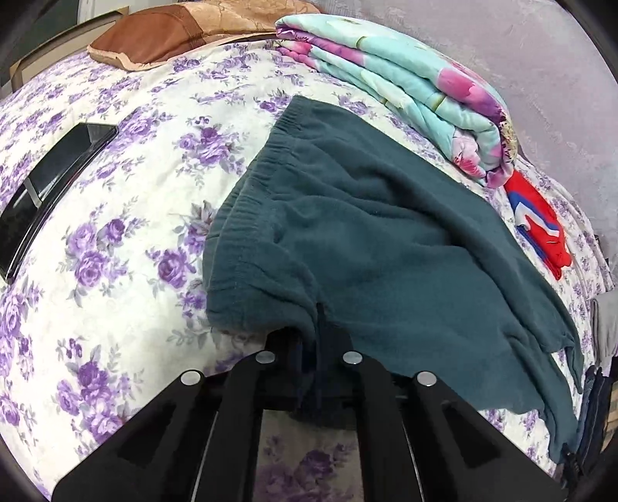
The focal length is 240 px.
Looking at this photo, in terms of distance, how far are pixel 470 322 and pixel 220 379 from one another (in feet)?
0.500

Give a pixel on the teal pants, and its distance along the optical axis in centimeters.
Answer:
(379, 239), 13.5 centimeters

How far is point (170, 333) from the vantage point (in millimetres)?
89

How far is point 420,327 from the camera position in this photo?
0.118 meters

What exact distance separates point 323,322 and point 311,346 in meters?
0.012

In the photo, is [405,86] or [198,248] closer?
[198,248]

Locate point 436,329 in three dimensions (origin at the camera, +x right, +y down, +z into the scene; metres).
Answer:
(0.076, 0.045, 0.120)

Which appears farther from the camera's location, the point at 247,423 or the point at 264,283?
the point at 264,283

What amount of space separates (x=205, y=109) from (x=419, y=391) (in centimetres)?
23.6

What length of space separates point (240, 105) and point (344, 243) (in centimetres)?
16.0

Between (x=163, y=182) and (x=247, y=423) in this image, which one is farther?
(x=163, y=182)

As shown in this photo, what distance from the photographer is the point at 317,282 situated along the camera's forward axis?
11.7 centimetres

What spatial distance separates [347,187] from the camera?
0.148 m

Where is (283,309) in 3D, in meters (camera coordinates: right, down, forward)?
(-0.010, 0.024, 0.098)

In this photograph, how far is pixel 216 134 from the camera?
0.501ft

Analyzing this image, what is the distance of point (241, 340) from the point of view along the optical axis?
0.328 ft

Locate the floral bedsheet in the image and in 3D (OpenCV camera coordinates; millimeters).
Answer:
(115, 239), at (-103, -7, 97)

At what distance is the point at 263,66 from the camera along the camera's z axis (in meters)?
0.235

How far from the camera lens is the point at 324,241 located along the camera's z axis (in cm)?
12.3
